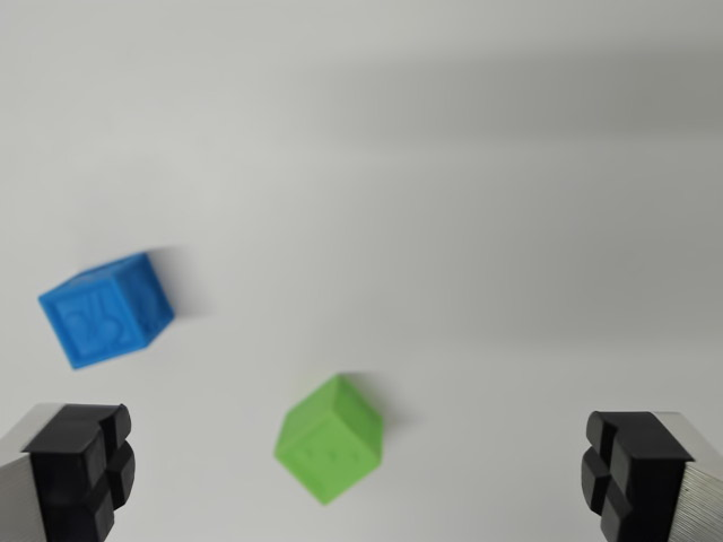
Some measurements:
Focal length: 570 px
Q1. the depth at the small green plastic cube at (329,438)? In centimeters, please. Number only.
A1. 38.6

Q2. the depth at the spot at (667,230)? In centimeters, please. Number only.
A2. 39.5

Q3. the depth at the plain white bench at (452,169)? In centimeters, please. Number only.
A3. 38.5

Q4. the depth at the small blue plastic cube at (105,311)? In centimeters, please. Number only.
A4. 36.7

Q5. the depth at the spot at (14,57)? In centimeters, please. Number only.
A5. 37.1

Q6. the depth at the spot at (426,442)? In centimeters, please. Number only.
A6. 44.5

